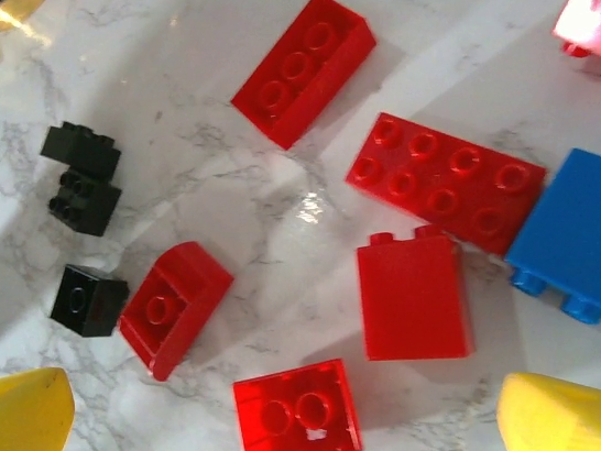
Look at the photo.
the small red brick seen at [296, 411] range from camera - 0.159 m
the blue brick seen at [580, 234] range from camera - 0.123 m
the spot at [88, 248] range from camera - 0.263 m
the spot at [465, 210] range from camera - 0.149 m
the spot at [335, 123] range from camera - 0.202 m
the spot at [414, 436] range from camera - 0.161 m
